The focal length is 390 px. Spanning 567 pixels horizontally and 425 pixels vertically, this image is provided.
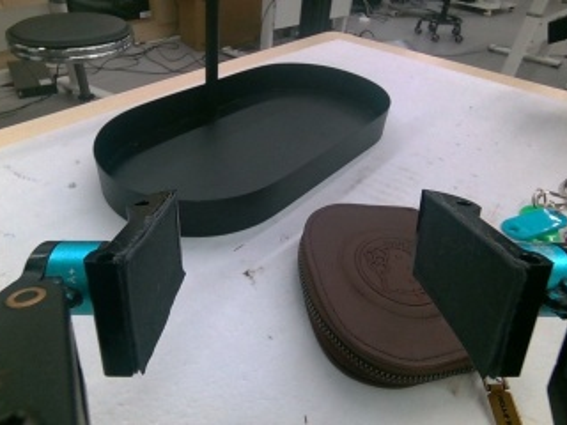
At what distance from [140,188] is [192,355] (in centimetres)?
14.4

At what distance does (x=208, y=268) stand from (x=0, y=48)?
177.2cm

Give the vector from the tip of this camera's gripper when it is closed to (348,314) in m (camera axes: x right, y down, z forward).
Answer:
(0.026, 0.040, 0.066)

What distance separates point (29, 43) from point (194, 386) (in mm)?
1045

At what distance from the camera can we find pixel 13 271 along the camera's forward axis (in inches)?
8.36

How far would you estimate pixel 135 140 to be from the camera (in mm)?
323

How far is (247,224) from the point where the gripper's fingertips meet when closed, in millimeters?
145

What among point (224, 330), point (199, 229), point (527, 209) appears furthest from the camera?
point (527, 209)

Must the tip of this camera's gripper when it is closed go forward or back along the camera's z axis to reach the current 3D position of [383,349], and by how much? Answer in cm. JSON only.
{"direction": "forward", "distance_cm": 5.4}

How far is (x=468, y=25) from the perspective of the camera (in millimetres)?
3431

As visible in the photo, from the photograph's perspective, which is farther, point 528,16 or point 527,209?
point 528,16

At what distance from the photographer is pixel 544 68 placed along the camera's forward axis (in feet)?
8.648

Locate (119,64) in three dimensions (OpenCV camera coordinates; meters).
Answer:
(-0.939, -0.846, 2.145)

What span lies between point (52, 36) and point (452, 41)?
2.914m

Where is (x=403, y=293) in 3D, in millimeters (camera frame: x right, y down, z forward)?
(59, 40, 193)

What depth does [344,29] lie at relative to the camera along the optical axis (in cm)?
260.1

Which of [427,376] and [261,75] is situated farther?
[261,75]

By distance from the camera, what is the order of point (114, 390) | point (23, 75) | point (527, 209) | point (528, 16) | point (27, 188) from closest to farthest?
point (114, 390), point (27, 188), point (527, 209), point (23, 75), point (528, 16)

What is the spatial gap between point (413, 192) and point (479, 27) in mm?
3844

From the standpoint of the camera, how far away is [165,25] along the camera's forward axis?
8.204ft

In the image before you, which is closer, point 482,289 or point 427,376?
point 482,289

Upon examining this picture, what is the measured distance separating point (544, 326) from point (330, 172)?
0.172m

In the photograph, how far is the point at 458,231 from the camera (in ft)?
0.310

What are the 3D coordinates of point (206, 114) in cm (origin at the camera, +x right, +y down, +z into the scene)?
(-7.6, -9.6, 37.2)

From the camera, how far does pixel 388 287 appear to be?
0.638 ft

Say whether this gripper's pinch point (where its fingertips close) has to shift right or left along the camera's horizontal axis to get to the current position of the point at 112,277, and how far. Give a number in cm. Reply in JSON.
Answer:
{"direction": "left", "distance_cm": 3.6}

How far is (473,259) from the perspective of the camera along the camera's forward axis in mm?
87
